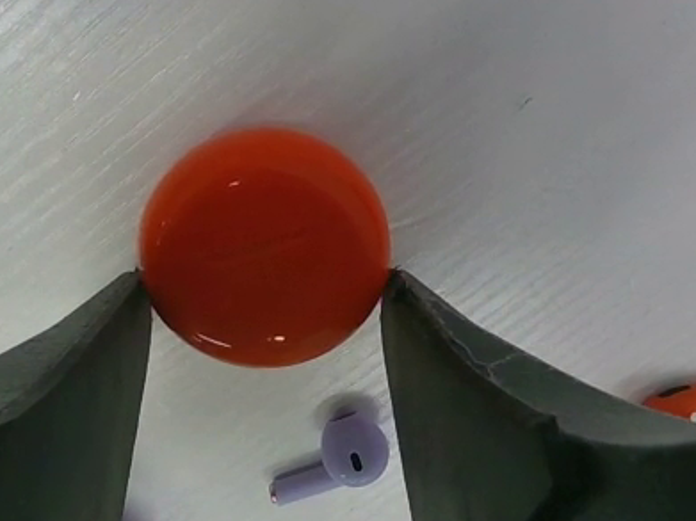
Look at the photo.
Question: Is point (652, 57) nearer to the camera than point (141, 496), or the other way round? Format: JSON
Answer: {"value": "point (652, 57)"}

Question: What margin of depth does point (486, 283) have over point (253, 185)? (Unit: inches) Format: JSON
Answer: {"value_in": 1.3}

Question: Camera-to-point (369, 214) range? (Unit: inches) Format: JSON
Answer: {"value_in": 5.2}

Question: More than 8 in between the camera and point (543, 95)? Format: JSON
Answer: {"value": false}

Question: Is the gap between the camera and point (113, 418) smaller than 2 in? Format: JSON
Answer: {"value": false}

Question: how far is it point (543, 95) to point (486, 283)
(Unit: inches) Format: JSON
Answer: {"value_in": 1.7}

Question: Q: distance between point (652, 57) and point (113, 418)? (Unit: inches) Format: JSON
Answer: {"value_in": 4.8}

